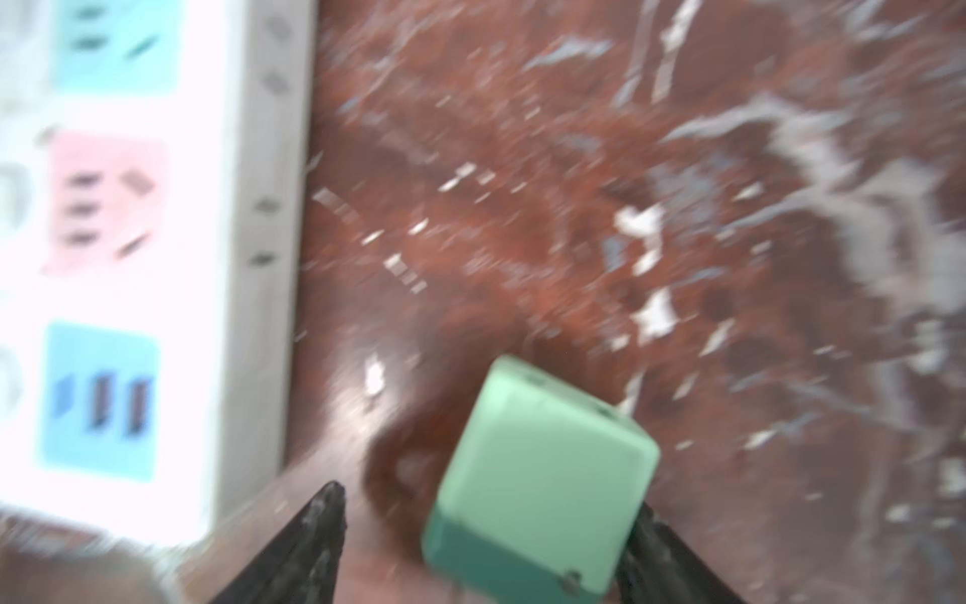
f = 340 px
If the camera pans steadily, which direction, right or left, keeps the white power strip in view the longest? left
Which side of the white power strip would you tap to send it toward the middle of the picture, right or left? left
